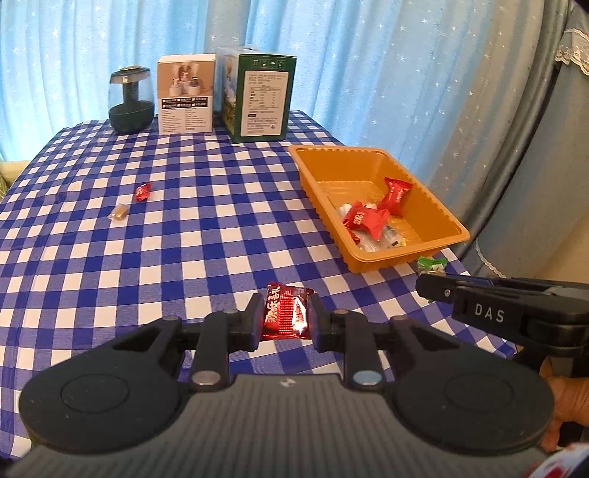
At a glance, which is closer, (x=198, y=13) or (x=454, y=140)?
(x=198, y=13)

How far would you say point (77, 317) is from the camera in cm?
23.3

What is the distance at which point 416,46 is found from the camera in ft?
2.25

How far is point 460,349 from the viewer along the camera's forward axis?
0.212 ft

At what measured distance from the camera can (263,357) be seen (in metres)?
0.25

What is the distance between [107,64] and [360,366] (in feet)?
3.50

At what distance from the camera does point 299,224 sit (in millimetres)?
409

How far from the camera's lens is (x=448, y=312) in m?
0.32

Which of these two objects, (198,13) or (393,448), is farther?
(198,13)

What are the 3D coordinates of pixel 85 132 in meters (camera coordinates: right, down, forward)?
(-0.550, -0.272, 0.563)

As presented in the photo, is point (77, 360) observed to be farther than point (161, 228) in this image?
No

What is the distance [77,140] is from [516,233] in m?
1.58

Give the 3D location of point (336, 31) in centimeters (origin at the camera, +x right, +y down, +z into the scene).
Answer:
(16.4, -66.2, 71.3)

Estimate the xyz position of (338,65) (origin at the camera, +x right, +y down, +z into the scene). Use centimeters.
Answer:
(17.4, -56.4, 79.2)

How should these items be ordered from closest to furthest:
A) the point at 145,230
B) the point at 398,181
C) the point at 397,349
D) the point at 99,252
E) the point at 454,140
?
the point at 397,349 < the point at 99,252 < the point at 145,230 < the point at 398,181 < the point at 454,140

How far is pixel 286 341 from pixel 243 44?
0.79m

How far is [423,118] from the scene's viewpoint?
2.936ft

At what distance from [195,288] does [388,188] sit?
0.39m

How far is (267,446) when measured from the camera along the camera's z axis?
40 mm

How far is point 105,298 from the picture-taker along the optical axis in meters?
0.26

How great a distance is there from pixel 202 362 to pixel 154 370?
1.4 centimetres

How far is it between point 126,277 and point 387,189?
1.504 feet

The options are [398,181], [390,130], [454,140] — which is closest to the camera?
[398,181]
